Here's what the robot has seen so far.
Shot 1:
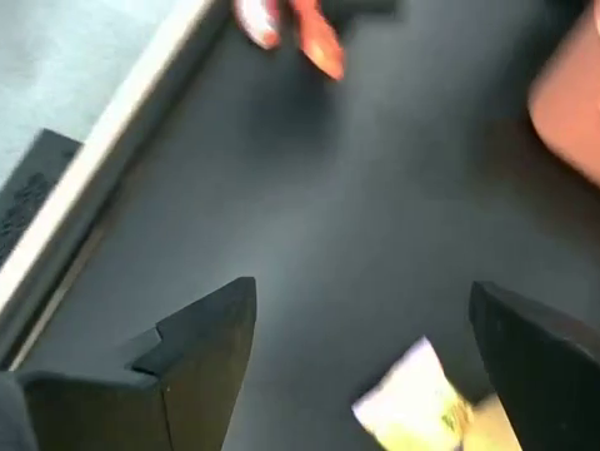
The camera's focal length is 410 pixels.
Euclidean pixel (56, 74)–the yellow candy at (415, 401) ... 1418 mm
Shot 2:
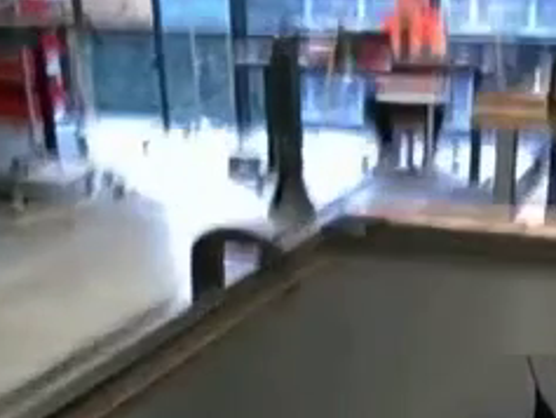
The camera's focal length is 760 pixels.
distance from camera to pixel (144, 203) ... 3641 mm
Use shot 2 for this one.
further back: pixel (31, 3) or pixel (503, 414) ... Pixel (31, 3)
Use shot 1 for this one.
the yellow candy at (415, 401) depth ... 293 mm
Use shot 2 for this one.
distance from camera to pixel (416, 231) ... 874 mm
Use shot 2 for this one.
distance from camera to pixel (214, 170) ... 4123 mm
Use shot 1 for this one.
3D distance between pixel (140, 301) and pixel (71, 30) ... 1345 mm
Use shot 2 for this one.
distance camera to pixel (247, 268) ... 789 mm
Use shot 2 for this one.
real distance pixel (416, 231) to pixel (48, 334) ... 1790 mm
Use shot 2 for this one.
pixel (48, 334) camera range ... 2428 mm
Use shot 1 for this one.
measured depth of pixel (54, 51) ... 1305 mm
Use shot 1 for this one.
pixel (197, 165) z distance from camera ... 357 mm
